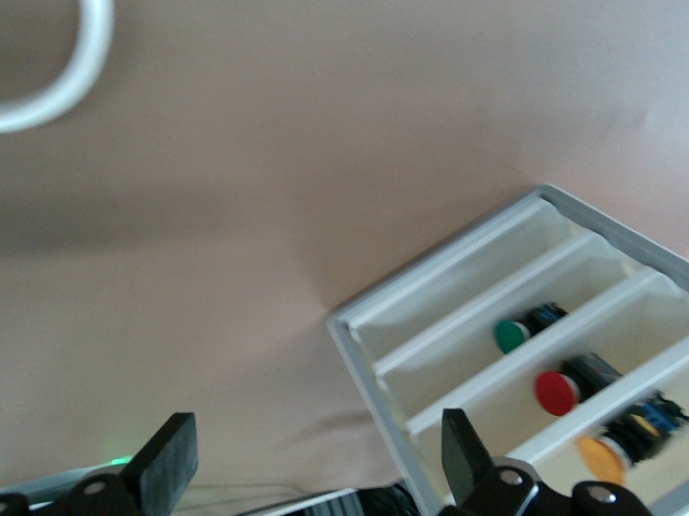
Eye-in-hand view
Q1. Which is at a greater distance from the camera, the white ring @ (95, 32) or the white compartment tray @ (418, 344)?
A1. It's the white compartment tray.

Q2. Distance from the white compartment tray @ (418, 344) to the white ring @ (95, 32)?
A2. ~33.4 centimeters

